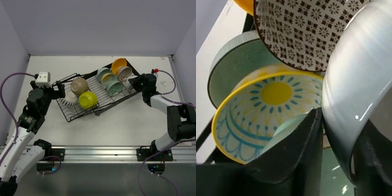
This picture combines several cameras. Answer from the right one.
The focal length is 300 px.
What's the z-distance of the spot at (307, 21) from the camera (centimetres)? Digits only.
23.8

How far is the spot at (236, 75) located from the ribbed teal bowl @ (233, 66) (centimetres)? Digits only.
1.1

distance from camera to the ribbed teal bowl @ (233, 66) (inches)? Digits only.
11.1

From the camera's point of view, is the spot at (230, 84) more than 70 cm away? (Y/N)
N

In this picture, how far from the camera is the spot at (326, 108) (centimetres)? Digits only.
12.3

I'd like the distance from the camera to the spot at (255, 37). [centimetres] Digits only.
26.7

